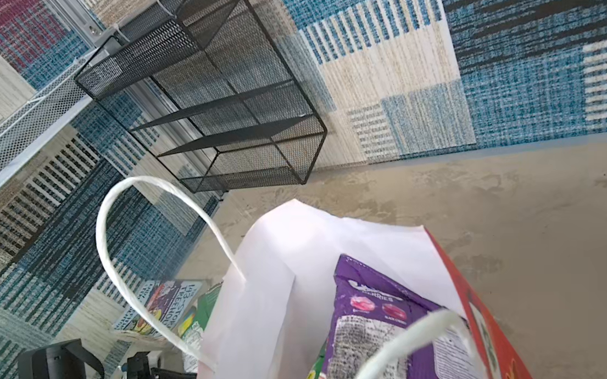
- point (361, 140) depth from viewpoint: 71.1 centimeters
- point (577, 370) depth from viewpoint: 32.9 centimeters
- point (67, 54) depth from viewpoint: 76.2 centimeters
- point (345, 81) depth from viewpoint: 64.5 centimeters
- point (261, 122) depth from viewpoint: 75.0 centimeters
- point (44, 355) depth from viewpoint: 44.4 centimeters
